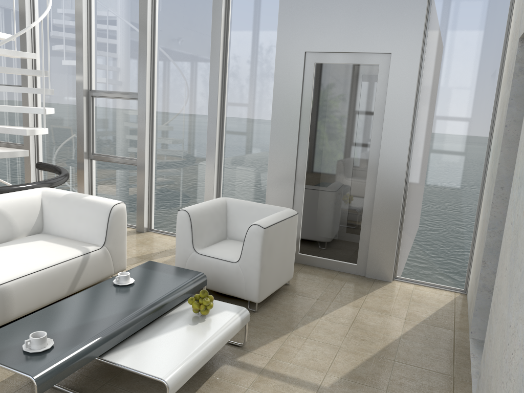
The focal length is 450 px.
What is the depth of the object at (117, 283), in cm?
292.6
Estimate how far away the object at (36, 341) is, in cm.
211.4
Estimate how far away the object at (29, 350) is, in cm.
212.2
